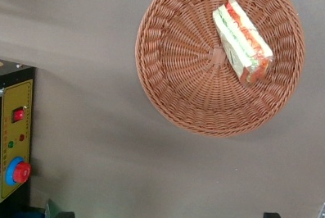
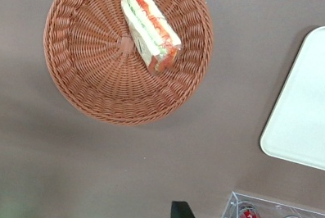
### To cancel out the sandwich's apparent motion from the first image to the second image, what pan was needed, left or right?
Left.

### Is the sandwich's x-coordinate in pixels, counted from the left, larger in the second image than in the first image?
No.

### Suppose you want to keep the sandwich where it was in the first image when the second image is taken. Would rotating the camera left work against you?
No.

